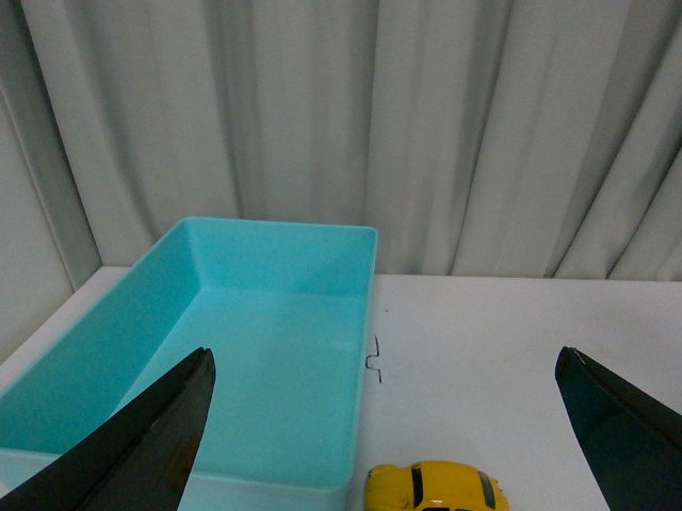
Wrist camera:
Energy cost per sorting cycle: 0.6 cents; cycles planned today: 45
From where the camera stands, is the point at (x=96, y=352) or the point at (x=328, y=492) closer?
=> the point at (x=328, y=492)
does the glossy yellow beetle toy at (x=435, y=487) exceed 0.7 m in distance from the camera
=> nope
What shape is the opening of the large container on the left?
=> Roughly rectangular with rounded corners
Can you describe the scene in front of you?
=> I see a white tabletop with an empty turquoise bin on the left and a yellow toy car near the bottom edge. Pale curtains hang behind the table, and two dark gripper fingers reach in from the sides. There is also a small dark squiggly mark on the table beside the bin.
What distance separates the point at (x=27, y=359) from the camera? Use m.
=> 0.462 m
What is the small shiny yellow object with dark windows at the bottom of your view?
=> It is a toy car.
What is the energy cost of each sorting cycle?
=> Each sorting cycle costs 0.6 cents in energy.
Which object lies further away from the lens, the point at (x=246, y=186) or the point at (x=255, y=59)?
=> the point at (x=246, y=186)
